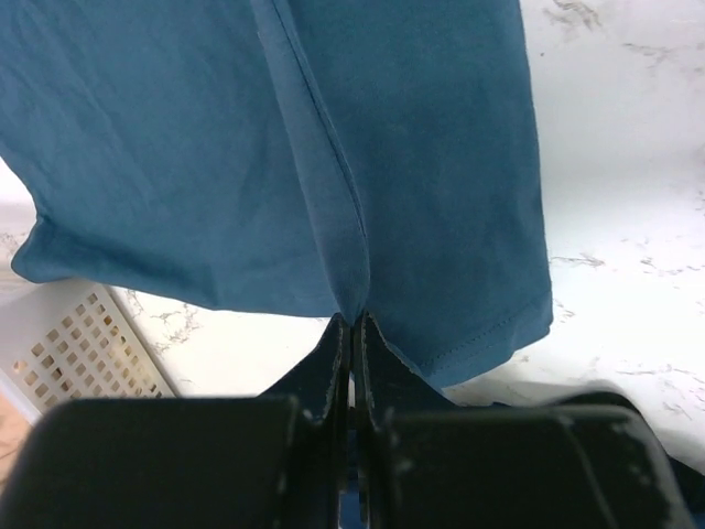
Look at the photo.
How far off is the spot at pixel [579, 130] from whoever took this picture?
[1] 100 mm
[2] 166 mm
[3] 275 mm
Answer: [2] 166 mm
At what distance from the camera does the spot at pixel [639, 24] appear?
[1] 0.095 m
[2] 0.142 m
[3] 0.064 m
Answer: [2] 0.142 m
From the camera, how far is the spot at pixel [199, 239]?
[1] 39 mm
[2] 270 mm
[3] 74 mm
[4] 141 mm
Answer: [2] 270 mm
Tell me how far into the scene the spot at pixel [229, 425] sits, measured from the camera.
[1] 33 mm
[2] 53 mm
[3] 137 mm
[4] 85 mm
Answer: [1] 33 mm
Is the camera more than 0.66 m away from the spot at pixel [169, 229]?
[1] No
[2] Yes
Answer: [1] No
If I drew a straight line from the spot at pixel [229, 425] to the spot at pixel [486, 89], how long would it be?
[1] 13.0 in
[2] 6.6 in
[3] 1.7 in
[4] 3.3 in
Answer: [2] 6.6 in
